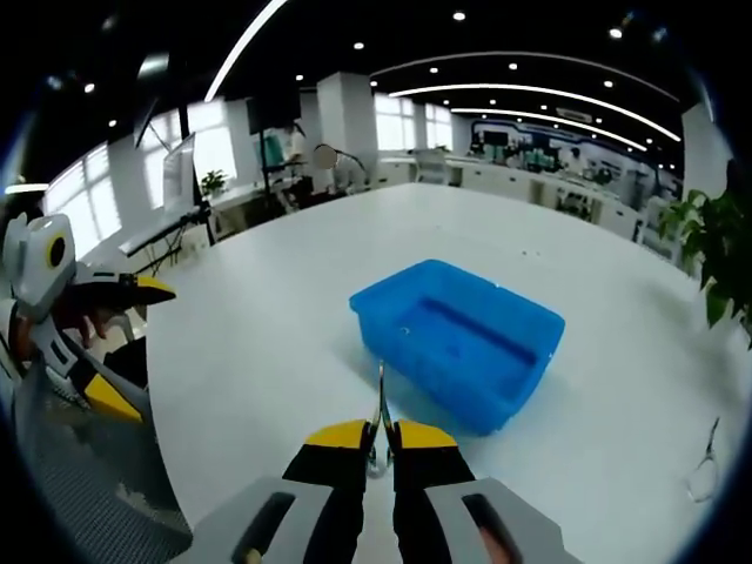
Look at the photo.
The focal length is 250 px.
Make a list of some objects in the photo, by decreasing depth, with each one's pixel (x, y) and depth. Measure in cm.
computer monitor: [498, 139], 393.3 cm
computer monitor: [538, 140], 356.5 cm
office chair: [432, 168], 261.5 cm
green potted plant: [213, 181], 218.7 cm
computer monitor: [280, 106], 125.1 cm
blue plastic bin: [478, 348], 22.8 cm

